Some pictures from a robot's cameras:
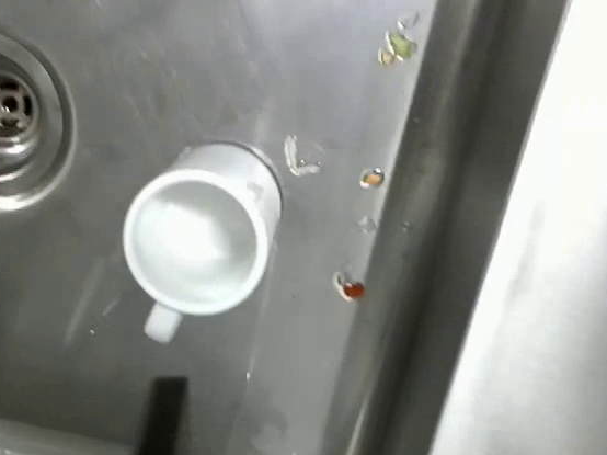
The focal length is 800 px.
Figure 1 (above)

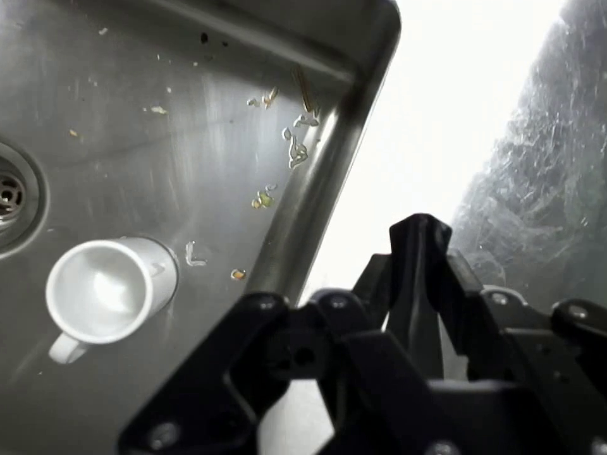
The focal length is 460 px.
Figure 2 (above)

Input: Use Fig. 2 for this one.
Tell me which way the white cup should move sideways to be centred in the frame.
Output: right
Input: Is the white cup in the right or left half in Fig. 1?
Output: left
